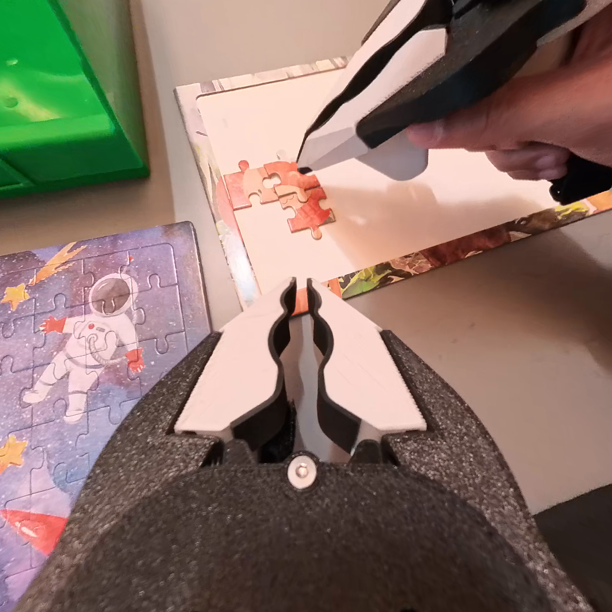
The direct distance between the puzzle tray at (430, 212) and the point at (608, 184) works out to 0.087m.
For the point at (608, 184) versus the puzzle tray at (430, 212), closer to the camera is the point at (608, 184).
Taking depth into account, the point at (348, 174) and the point at (578, 366) are 0.202m apart.
Seen from the camera, the point at (348, 174) lies at a depth of 0.198m.
Judging by eye, the point at (578, 366) is 0.164m from the camera.
In this image, the depth of the point at (49, 518) is roughly 0.124m.
The estimated distance from the point at (466, 51) to the point at (248, 434) is 0.134m.
In camera coordinates, the point at (258, 309) has a depth of 0.106m.
